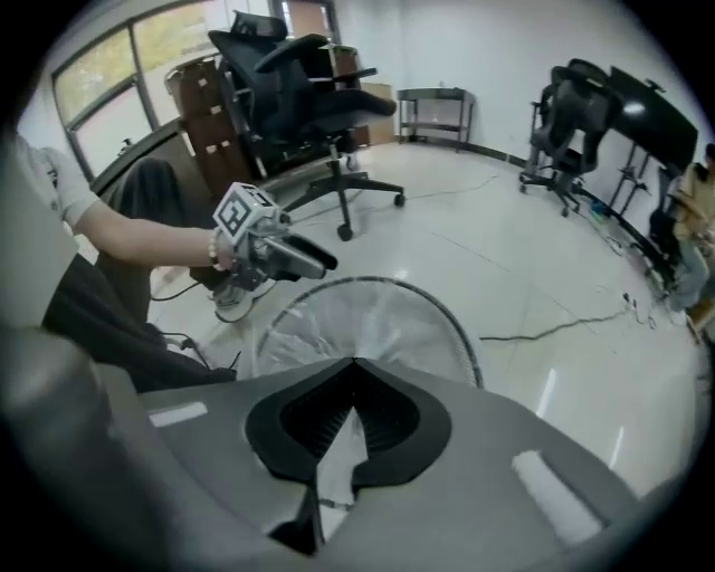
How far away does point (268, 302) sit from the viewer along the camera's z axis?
52.5cm

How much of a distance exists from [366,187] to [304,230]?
0.38 m

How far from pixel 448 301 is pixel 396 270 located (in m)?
0.20

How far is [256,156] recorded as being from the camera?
0.80 metres

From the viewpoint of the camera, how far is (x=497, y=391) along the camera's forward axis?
289mm

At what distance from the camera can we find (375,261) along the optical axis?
23.67 inches

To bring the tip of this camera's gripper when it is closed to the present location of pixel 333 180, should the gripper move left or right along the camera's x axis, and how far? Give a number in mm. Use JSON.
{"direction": "left", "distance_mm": 112}

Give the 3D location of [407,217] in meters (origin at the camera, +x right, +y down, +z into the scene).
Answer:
(0.241, -0.299, 0.765)

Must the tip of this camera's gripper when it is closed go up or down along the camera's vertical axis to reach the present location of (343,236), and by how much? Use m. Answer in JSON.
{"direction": "up", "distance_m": 0.230}

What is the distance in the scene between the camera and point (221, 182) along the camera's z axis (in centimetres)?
76.3

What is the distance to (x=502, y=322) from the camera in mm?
395

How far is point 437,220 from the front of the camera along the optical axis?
72.9 cm

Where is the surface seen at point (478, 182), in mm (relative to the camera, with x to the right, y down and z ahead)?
(947, -754, 1036)

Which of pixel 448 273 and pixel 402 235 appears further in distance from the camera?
pixel 402 235

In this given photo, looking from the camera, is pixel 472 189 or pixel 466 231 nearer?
pixel 466 231

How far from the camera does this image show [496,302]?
43.7cm

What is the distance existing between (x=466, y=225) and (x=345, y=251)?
578mm

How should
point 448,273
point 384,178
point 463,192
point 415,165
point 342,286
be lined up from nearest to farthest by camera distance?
point 342,286, point 448,273, point 463,192, point 384,178, point 415,165

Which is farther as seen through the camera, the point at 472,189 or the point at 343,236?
the point at 472,189

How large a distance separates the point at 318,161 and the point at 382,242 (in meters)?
0.84

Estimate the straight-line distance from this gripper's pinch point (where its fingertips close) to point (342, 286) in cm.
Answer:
12.3

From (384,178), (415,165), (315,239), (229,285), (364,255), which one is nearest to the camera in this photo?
(229,285)

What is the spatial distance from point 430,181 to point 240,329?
54.25 inches

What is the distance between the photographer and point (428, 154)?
5.318ft

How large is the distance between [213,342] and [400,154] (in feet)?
7.47

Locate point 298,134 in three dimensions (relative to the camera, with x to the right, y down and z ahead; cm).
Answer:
(-22.0, -54.7, 50.1)

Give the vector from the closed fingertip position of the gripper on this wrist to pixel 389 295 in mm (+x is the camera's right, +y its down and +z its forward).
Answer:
(48, -32, 107)
